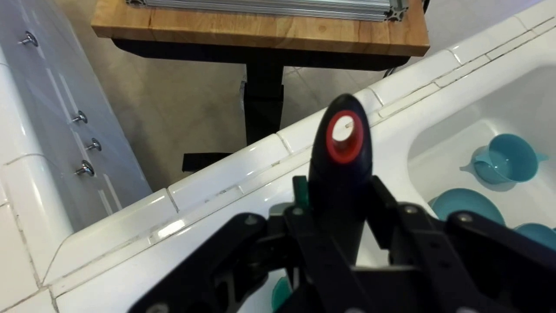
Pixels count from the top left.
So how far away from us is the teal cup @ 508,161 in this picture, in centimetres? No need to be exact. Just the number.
63
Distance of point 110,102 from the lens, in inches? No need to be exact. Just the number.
58
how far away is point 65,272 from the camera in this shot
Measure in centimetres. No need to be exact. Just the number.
34
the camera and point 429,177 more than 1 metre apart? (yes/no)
No
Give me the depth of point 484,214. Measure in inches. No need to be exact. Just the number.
23
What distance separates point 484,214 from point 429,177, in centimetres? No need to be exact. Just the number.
11
